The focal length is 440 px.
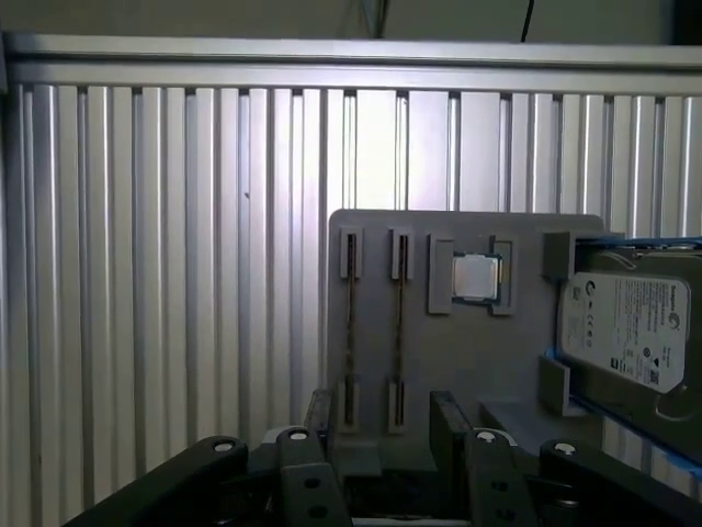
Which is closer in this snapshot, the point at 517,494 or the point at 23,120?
the point at 517,494

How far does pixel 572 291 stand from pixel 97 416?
364 mm

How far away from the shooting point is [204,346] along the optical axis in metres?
0.329

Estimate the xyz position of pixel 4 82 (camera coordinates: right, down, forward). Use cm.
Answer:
(-24.1, -12.9, 29.8)

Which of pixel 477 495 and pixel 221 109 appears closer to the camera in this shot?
pixel 477 495

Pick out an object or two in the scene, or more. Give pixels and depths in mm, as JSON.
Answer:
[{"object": "ram", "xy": [351, 329], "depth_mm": 320}, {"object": "small square chip", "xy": [475, 277], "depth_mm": 314}, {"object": "holder", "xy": [461, 362], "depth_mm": 325}]

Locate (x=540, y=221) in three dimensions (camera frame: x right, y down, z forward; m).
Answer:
(0.140, -0.035, 0.321)

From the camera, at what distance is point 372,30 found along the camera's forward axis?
0.325 metres

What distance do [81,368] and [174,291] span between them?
9.4cm

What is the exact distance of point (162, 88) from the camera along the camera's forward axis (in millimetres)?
319

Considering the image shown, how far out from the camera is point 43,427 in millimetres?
329

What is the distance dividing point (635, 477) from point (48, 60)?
1.350 feet

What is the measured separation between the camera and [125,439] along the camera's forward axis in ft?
1.086

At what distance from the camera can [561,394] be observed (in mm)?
294

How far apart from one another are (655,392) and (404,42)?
27.7 cm

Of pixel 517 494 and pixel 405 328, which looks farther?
pixel 405 328

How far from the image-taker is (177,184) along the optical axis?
32.3 centimetres

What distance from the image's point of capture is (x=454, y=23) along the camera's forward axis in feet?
1.080
